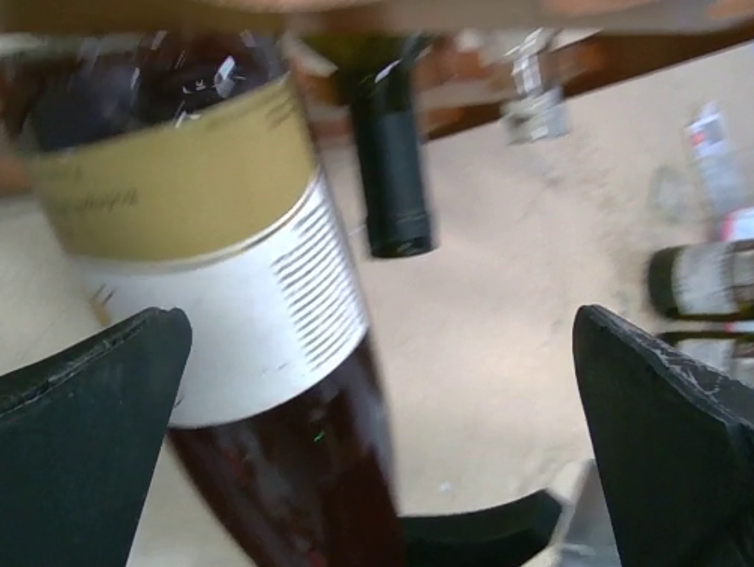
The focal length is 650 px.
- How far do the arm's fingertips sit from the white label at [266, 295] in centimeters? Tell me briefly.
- Looks like 3.6 cm.
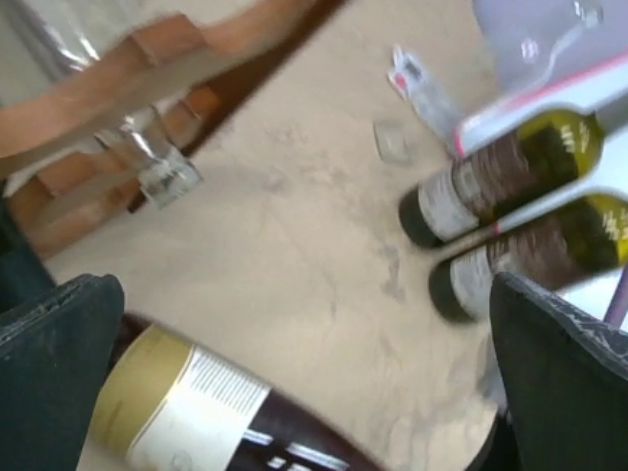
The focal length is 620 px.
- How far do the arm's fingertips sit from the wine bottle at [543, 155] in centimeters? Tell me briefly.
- Looks like 42.8 cm.
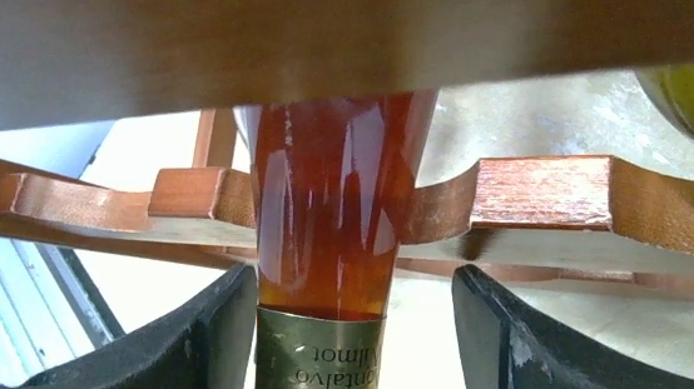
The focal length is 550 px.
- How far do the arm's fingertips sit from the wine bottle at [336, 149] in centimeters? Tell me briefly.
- Looks like 4.6 cm.
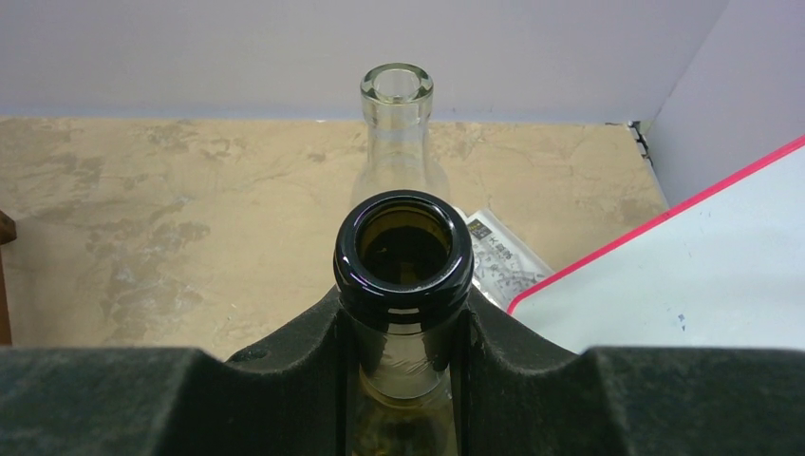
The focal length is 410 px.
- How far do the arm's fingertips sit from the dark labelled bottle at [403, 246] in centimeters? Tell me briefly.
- Looks like 4.2 cm.
